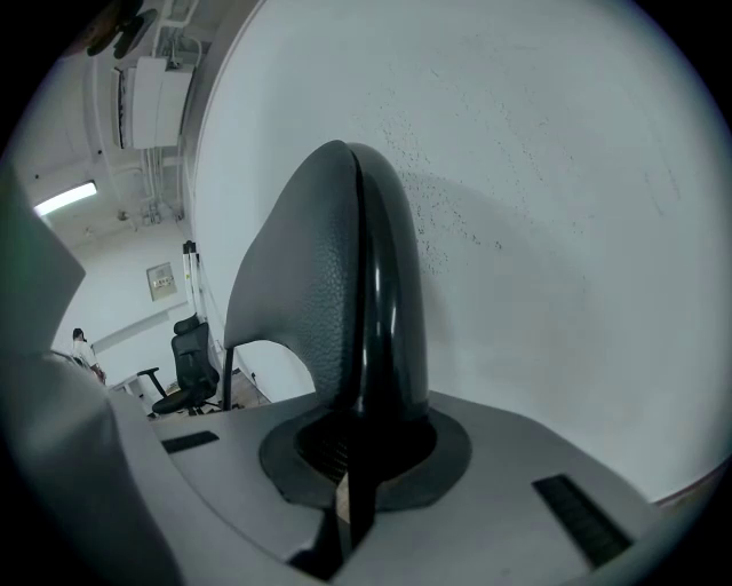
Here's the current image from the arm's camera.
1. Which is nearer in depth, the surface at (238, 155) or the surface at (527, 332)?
the surface at (527, 332)
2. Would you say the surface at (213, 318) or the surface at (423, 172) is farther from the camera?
the surface at (213, 318)
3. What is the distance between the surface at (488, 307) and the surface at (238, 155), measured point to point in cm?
approximately 62.0 centimetres
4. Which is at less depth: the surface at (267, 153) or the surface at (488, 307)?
the surface at (488, 307)
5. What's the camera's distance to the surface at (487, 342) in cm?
approximately 15.2 centimetres
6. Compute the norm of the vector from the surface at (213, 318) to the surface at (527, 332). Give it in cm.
approximately 250.0 centimetres
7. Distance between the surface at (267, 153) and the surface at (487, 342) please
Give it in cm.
approximately 45.2 centimetres
